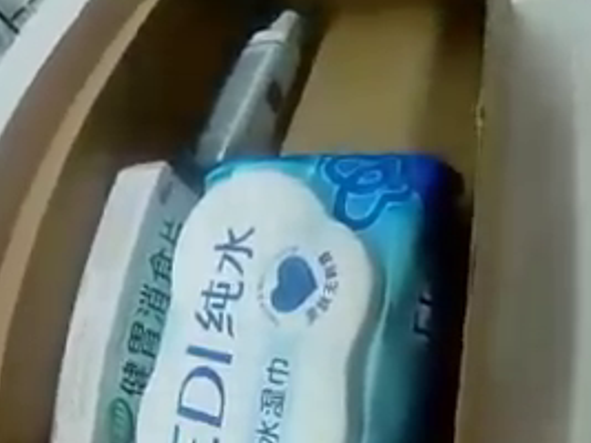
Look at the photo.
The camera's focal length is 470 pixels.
* **distance from camera to point (204, 364):** 5.2 inches
* **farther object (point (521, 382) | point (415, 364)):** point (521, 382)
* **measured depth of point (450, 304):** 5.4 inches
* **point (361, 408) depth from viewpoint:** 4.5 inches
* **range point (521, 382) to point (361, 408):** 2.8 inches
* **point (153, 176) camera distance:** 7.0 inches
* **point (60, 149) camera distance:** 7.0 inches
* **range point (204, 364) to point (60, 149):** 4.4 inches
